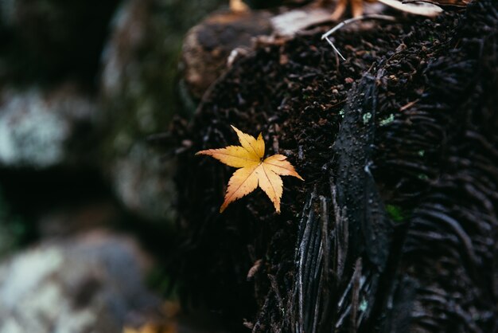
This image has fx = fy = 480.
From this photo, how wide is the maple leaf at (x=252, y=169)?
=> 4.9 centimeters wide.
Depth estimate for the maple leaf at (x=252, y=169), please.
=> I'd say 22.3 centimeters.
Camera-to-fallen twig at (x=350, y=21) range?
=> 25.9 centimeters or so.
